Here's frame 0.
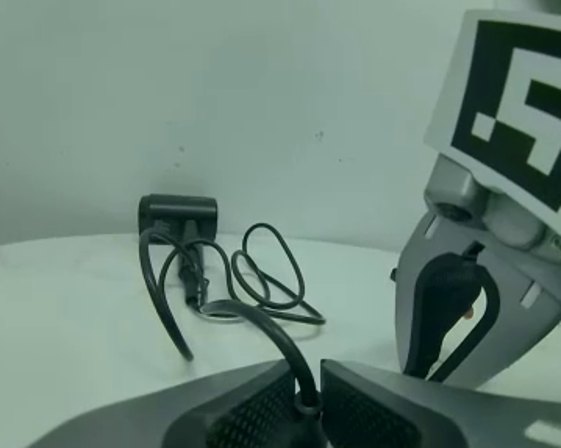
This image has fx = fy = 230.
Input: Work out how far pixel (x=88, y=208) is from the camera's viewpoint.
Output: approx. 358 millimeters
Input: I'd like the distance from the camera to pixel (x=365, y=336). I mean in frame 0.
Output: approx. 215 millimeters
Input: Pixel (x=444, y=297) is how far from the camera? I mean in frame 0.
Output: approx. 132 millimeters
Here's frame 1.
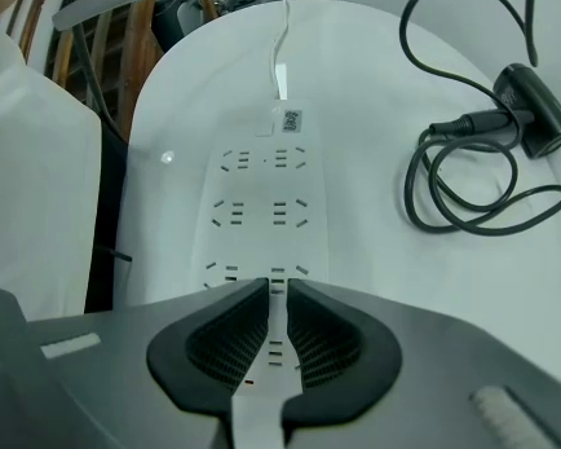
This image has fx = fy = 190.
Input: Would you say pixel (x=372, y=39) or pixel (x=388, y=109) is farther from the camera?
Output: pixel (x=372, y=39)
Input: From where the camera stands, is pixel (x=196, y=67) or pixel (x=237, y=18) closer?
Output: pixel (x=196, y=67)
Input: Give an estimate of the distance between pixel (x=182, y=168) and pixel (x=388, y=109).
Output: approx. 227 millimeters
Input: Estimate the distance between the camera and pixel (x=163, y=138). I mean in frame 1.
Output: approx. 188 millimeters
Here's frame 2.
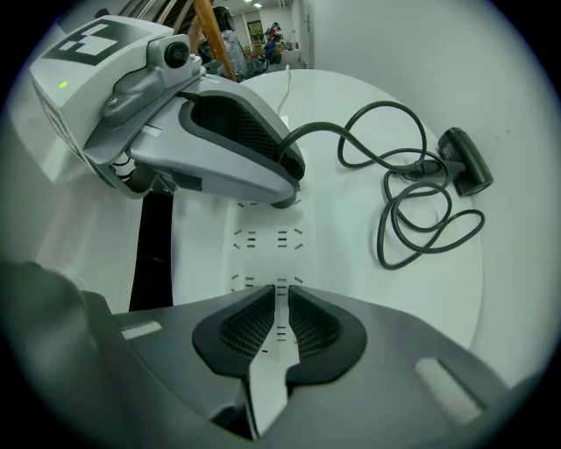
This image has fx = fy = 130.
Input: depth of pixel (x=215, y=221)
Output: approx. 160 millimeters
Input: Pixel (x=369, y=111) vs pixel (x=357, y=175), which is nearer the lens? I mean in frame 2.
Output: pixel (x=357, y=175)
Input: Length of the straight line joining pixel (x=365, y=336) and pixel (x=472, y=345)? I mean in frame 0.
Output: approx. 133 millimeters
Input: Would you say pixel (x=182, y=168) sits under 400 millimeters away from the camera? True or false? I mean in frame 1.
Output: true
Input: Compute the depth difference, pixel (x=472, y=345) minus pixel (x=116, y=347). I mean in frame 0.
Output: approx. -57 millimeters
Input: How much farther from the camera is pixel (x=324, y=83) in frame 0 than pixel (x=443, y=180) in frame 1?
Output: 260 millimeters
